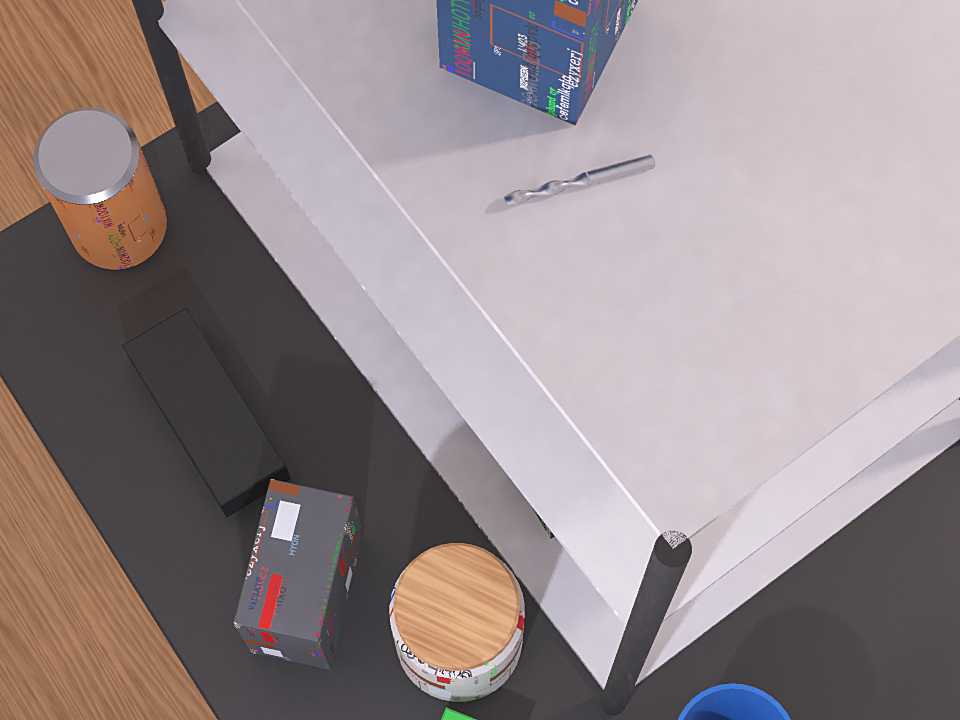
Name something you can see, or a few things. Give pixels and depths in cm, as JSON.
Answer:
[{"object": "jar", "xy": [457, 621], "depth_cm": 116.5}]

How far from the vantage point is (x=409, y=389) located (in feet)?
4.341

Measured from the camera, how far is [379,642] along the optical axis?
127.7 cm

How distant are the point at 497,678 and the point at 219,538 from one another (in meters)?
0.209

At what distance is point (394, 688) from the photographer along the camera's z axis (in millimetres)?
1268

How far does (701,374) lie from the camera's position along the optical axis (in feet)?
2.888

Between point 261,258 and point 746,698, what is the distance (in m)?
0.439

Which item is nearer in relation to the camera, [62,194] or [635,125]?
[635,125]

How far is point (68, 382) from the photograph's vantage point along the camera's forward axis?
1.332 metres

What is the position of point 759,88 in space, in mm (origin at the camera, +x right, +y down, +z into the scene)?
(128, -125, 923)

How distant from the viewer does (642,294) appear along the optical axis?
0.892 meters

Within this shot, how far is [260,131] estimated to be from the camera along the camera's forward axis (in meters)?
1.150

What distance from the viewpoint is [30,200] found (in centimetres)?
236.7

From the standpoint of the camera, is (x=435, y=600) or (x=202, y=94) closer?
(x=435, y=600)

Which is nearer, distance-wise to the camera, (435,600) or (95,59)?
(435,600)

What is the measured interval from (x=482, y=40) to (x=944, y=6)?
8.80 inches

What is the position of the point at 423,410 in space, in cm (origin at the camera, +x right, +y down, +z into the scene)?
(-3.7, 3.3, 131.8)

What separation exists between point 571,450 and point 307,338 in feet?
1.009
